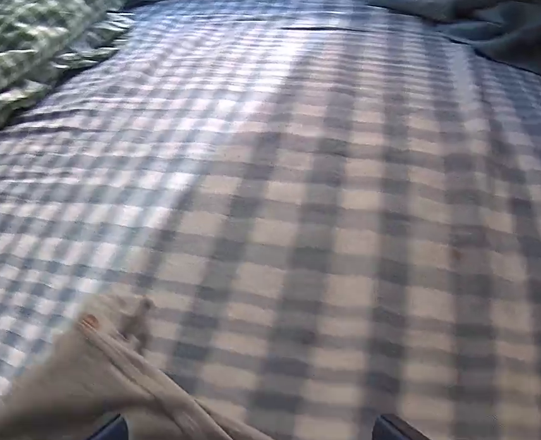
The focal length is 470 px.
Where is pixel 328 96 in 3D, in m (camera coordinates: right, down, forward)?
(0.071, -0.152, 0.557)

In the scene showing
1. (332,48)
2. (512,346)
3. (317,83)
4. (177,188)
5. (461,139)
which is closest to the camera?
(512,346)

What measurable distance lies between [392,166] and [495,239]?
0.123m

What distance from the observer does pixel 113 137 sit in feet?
1.696

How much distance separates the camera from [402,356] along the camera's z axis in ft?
0.952

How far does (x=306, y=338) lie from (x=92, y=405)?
0.146 metres

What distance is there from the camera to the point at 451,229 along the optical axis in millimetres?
377

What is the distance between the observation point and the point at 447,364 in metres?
0.284

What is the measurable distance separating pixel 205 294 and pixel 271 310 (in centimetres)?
5.1

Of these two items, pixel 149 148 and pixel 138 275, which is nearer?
pixel 138 275

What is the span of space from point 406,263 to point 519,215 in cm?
13.9

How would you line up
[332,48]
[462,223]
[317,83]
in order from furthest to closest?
[332,48], [317,83], [462,223]

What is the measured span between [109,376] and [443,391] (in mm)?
204

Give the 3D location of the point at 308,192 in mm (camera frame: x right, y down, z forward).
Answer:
(34, -25, 417)

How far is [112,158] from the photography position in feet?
1.589

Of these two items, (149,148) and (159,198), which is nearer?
(159,198)

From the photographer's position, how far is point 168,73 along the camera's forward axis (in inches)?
25.07

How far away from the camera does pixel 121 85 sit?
611mm

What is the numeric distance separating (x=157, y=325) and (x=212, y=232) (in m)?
0.097

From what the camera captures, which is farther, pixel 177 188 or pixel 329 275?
pixel 177 188

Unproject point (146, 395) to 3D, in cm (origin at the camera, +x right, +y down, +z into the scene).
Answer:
(-6.6, 9.2, 23.0)

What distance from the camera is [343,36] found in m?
0.724

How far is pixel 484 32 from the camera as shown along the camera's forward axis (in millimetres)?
697
